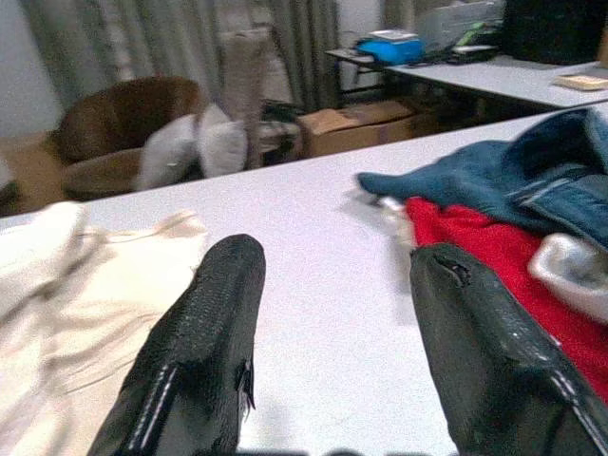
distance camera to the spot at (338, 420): 243 mm.
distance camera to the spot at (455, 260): 84 mm.
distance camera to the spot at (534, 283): 270 mm.
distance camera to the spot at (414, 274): 100 mm.
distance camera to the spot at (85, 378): 278 mm.
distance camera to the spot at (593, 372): 225 mm.
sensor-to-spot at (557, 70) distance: 965 mm.
